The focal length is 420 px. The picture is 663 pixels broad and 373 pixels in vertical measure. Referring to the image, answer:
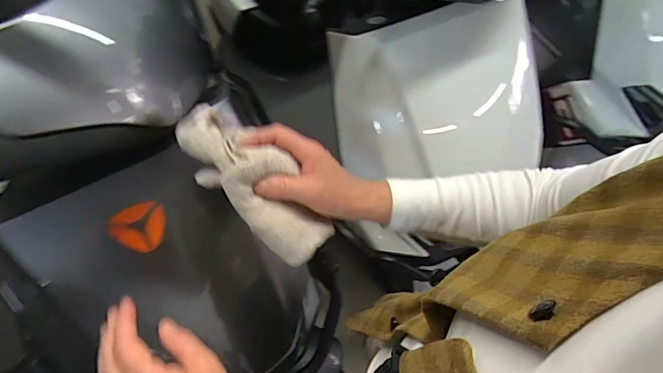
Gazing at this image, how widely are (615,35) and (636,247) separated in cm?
87.6

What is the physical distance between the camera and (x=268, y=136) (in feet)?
1.397

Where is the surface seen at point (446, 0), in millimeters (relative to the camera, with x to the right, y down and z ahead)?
(162, -262, 588)

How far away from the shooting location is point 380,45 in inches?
24.17

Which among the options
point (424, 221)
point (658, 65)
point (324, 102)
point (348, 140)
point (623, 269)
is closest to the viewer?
point (623, 269)

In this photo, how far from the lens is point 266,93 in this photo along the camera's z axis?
121.1cm

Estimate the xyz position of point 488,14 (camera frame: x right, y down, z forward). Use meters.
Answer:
(0.236, -0.259, 0.629)

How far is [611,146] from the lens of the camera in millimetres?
1102

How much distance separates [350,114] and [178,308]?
16.27 inches

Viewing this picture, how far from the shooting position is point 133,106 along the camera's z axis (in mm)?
430

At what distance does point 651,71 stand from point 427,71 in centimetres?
63.7

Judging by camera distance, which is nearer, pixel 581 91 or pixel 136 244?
pixel 136 244

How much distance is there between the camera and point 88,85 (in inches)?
15.23

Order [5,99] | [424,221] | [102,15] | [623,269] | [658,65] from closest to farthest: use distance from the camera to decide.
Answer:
1. [623,269]
2. [5,99]
3. [424,221]
4. [102,15]
5. [658,65]

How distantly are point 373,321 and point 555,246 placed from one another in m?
0.273

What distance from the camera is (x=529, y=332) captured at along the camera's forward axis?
0.749ft

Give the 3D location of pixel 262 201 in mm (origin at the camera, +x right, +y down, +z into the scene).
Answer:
(-68, 15, 407)

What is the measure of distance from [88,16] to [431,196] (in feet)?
1.667

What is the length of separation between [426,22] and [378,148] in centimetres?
20.6

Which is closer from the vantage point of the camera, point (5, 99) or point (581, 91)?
point (5, 99)

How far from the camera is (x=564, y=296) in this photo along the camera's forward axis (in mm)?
239

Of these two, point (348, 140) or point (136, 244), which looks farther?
point (348, 140)

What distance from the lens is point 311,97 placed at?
47.87 inches
